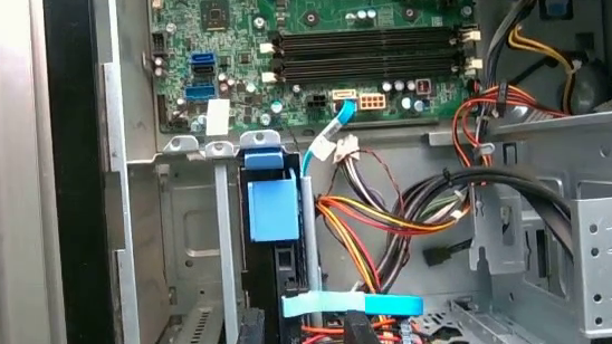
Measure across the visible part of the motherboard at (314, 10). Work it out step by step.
True size ≈ 24.3 cm
Endpoints: (151, 10), (472, 10)
Apparent size = 472 − 151 = 321 px
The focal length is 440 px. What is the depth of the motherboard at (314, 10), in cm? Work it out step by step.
Depth = focal length × true size / apparent size = 440 × 24.3 / 321 = 33.3 cm
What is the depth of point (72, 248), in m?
0.173
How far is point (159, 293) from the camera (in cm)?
31.2
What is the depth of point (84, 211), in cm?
17.3
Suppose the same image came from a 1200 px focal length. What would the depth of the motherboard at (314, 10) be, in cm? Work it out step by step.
Depth = focal length × true size / apparent size = 1200 × 24.3 / 321 = 90.8 cm
